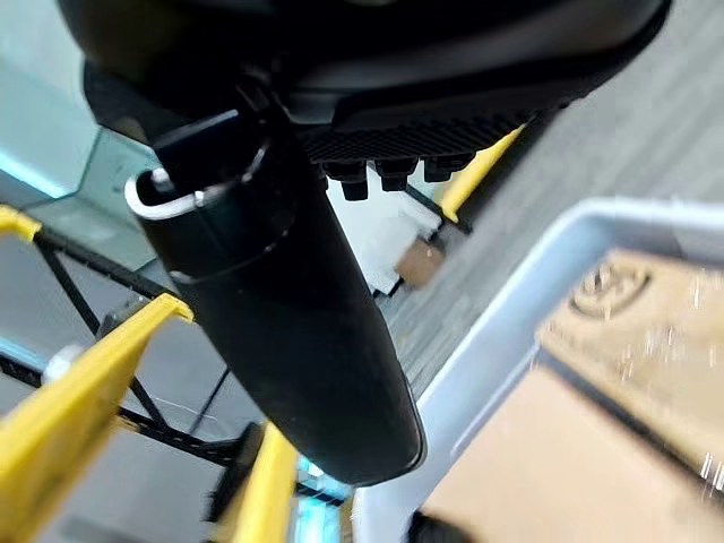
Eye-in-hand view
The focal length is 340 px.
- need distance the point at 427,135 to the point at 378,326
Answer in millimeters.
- 39 mm
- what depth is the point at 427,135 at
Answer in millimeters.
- 60 mm
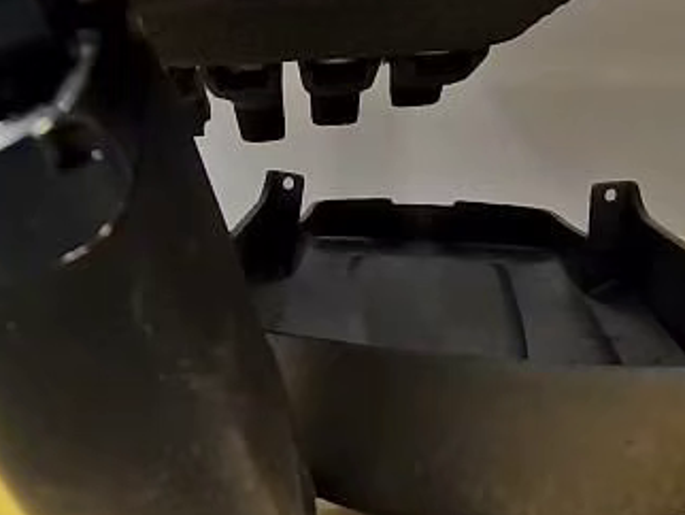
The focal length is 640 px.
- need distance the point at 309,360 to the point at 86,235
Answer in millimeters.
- 67 mm
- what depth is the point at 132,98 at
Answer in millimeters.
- 54 mm
